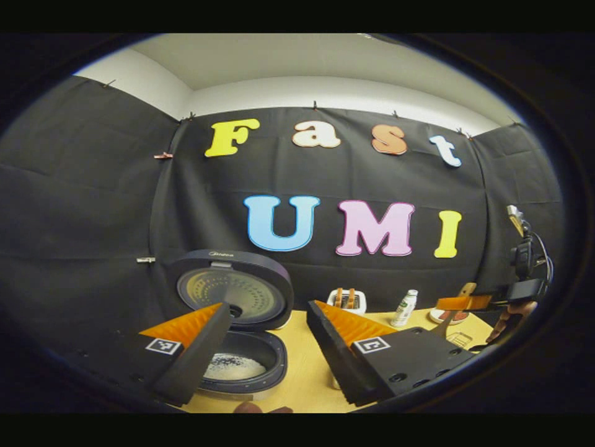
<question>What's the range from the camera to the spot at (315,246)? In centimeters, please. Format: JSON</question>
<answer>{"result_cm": 89.4}</answer>
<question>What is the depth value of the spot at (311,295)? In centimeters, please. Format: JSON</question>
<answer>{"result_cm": 89.1}</answer>
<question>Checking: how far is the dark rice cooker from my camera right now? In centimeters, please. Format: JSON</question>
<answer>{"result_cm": 36.1}</answer>
